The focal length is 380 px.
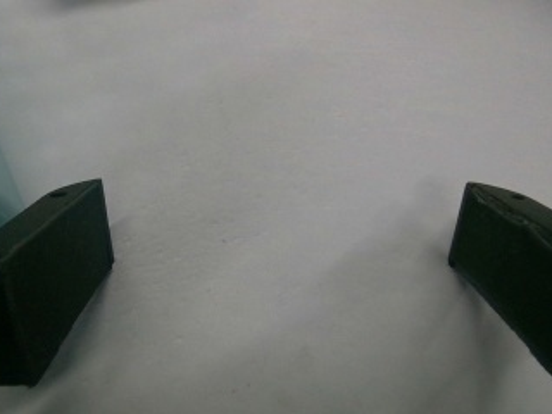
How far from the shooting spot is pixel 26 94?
4.56 inches

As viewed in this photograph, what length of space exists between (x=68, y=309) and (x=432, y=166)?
10.4cm

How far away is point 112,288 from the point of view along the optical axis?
93mm

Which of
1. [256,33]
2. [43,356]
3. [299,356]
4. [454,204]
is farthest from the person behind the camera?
[256,33]

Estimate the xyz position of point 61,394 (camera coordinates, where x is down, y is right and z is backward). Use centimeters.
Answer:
(4.2, -4.9, -8.2)

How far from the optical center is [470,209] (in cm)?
8.1

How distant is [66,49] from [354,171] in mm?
106

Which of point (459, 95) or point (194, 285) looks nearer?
point (194, 285)

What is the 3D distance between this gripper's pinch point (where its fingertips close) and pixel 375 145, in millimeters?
36

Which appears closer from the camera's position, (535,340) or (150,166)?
(535,340)

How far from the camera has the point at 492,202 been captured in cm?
7.6

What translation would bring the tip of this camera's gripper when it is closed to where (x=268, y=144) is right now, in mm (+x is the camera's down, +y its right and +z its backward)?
(-15, -2, -7)

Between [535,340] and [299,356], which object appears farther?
[299,356]

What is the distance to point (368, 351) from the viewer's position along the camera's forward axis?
9.1 centimetres

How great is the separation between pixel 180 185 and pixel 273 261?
0.034 m

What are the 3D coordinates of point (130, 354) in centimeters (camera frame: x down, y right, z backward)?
(3.5, -3.5, -8.7)

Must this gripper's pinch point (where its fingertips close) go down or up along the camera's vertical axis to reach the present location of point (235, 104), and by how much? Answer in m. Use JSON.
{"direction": "up", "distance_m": 0.028}

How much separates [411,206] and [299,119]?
43mm

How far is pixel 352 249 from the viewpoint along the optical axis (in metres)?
0.102

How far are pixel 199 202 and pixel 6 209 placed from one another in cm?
4.6

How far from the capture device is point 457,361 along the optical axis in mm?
92

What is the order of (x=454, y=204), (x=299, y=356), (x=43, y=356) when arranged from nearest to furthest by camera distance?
(x=43, y=356)
(x=299, y=356)
(x=454, y=204)

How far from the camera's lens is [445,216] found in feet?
0.357

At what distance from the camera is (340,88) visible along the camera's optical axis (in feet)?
0.415

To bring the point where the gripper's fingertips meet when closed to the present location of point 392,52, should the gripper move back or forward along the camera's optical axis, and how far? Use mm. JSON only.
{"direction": "forward", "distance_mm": 28}

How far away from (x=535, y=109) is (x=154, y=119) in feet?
0.414

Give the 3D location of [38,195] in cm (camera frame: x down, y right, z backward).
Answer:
(-0.3, -6.6, -10.1)
